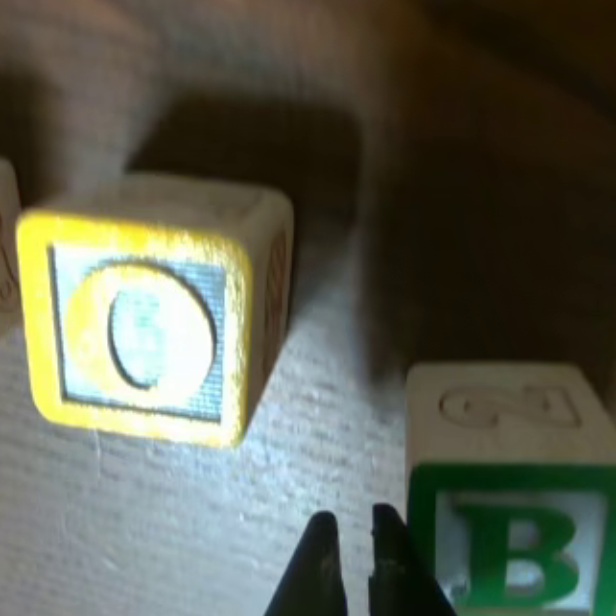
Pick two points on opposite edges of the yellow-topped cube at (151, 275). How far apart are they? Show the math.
Real size ≈ 3.9 cm
Endpoints: (132, 435), (164, 176)
Size in the image = √((164 − 132)² + (435 − 176)²) = 261 px
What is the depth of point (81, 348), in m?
0.080
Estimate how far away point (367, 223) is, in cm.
10.1
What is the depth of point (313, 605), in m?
0.066
